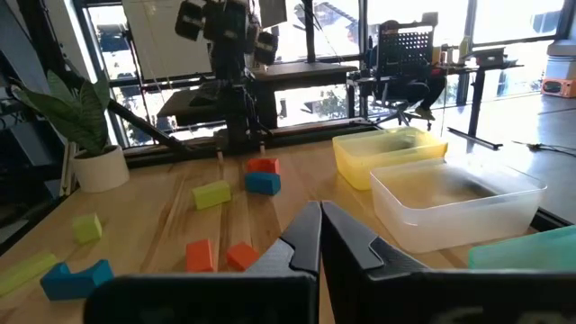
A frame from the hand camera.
Question: how far do I still have to push forward to be even with the teal bin at 541,251
I need it in inches. No need to be exact.
Answer: approximately 5 inches

Question: Determine the lateral and vertical displacement of the end effector required to align it with the teal bin at 541,251 in the tool frame. I need it in inches. No need to be exact.
Answer: 9 inches to the right, then 5 inches down

Question: In a straight line, how far is the yellow-green block at 212,193 from the fingertips? I need it in inches. No need to be exact.
Answer: approximately 17 inches

